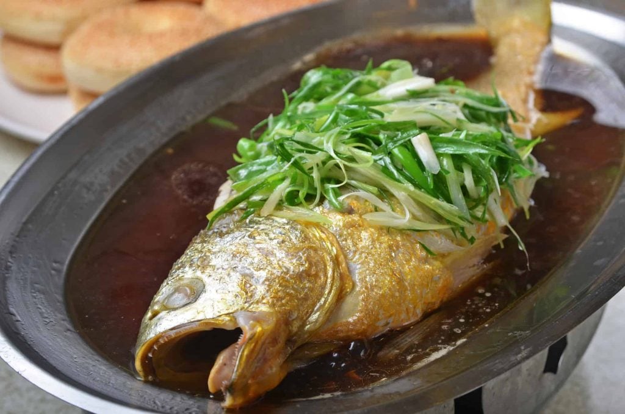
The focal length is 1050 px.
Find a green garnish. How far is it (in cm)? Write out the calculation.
Pixel: (386, 152)
Edge pixels: (238, 150), (543, 167)
Size in the image = sqrt((543 - 238)^2 + (167 - 150)^2) = 305 px
Physical size ≈ 15.0 cm
Distance = focal length * physical size / size in the image = 1050 * 15.0 / 305 = 51.6 cm
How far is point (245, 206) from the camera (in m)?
0.500
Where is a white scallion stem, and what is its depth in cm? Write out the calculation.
Pixel: (454, 185)
Edge pixels: (444, 155), (465, 216)
Size in the image = sqrt((465 - 444)^2 + (216 - 155)^2) = 65 px
Physical size ≈ 3.1 cm
Distance = focal length * physical size / size in the image = 1050 * 3.1 / 65 = 50.1 cm
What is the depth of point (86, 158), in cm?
59.7
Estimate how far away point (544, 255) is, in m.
0.547
